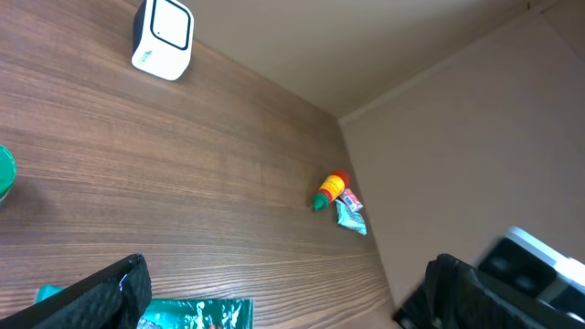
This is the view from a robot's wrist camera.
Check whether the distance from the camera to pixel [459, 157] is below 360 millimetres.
no
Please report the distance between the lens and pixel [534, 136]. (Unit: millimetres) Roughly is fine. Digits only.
776
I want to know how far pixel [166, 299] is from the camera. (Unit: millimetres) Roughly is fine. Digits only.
397
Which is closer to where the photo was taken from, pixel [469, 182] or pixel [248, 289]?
pixel [248, 289]
